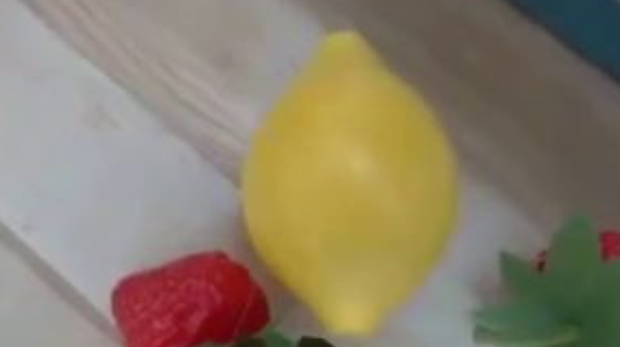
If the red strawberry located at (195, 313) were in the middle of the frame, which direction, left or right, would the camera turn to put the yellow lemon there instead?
right
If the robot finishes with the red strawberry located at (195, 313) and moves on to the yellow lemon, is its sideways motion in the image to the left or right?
right
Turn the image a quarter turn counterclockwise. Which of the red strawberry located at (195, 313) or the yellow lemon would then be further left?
the yellow lemon
